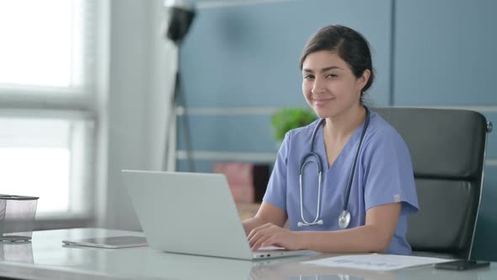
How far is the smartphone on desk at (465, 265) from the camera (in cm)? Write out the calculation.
Opposite edges: (434, 265), (489, 265)
Physical span ≈ 10.5 cm
Span in pixels = 489 - 434 = 55 px
Focal length ≈ 1250 px
Depth = focal length · physical span / span in pixels = 1250 · 10.5 / 55 = 238.6 cm
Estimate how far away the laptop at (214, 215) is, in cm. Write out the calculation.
Opposite edges: (122, 170), (309, 253)
Physical span ≈ 40.3 cm
Span in pixels = √((309 - 122)² + (253 - 170)²) = 205 px
Depth = focal length · physical span / span in pixels = 1250 · 40.3 / 205 = 245.7 cm
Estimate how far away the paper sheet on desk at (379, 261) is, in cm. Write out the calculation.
Opposite edges: (304, 263), (454, 259)
Physical span ≈ 28.9 cm
Span in pixels = √((454 - 304)² + (263 - 259)²) = 150 px
Depth = focal length · physical span / span in pixels = 1250 · 28.9 / 150 = 240.8 cm
